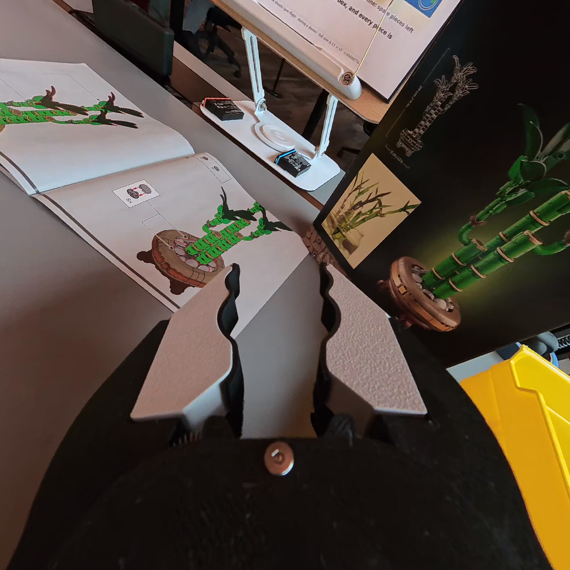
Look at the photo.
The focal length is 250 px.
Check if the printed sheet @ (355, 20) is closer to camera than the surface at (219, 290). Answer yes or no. no
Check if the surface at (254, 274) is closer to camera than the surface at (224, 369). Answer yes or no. no
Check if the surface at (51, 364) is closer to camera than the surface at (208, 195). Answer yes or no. yes
